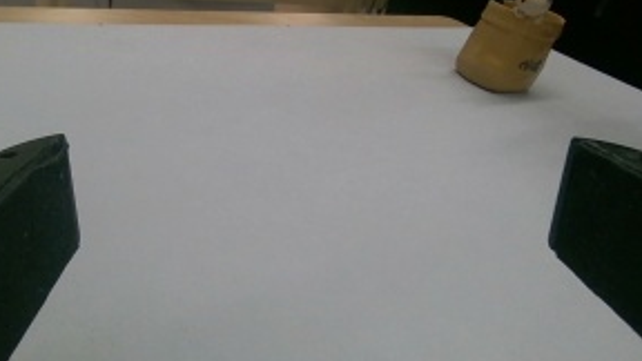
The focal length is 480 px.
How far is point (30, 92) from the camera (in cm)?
30.5
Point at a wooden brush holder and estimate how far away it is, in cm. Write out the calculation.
Position in the image: (509, 47)
Edge pixels: (486, 90), (522, 18)
Size in the image = √((522 − 486)² + (90 − 18)²) = 80 px
Real size ≈ 7.2 cm
Distance from the camera = focal length × real size ÷ size in the image = 480 × 7.2 ÷ 80 = 43.2 cm
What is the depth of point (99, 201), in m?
0.234
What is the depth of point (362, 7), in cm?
203.0
